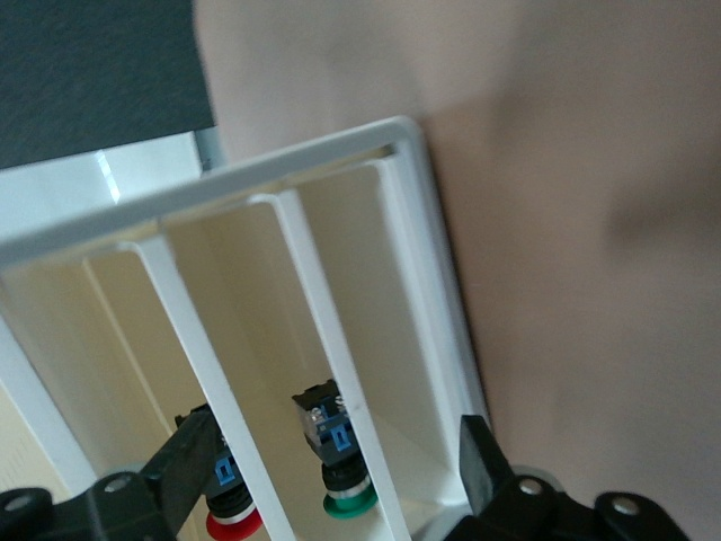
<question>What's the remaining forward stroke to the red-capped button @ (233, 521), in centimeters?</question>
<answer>11.6</answer>
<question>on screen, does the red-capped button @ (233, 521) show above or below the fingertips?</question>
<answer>Below</answer>
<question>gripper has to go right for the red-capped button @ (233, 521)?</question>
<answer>Nope</answer>
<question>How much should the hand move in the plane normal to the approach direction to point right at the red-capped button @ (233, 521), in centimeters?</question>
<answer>left by 7.7, then down by 11.3</answer>
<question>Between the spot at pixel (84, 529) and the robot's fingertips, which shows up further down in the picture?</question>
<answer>The spot at pixel (84, 529)</answer>
